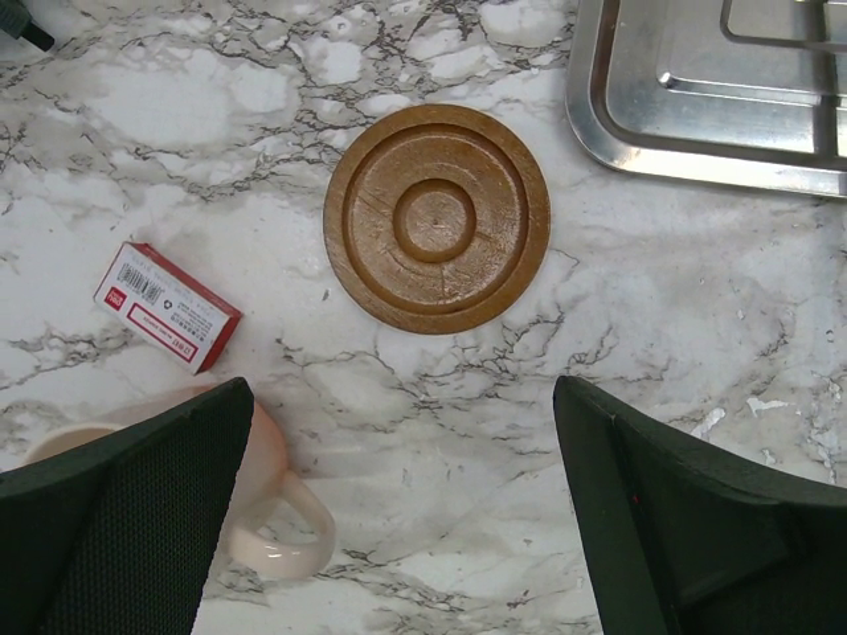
Operator: Can you tell if the cup is to the right of your hand? (yes/no)
Robot: no
Operator: Which way, left or right, should the cup be dragged across the image to reach the brown saucer @ (437, 205)?
Robot: right
Operator: To put the cup at the brown saucer @ (437, 205), which way in the frame must it move? Answer with up or down.
Robot: up
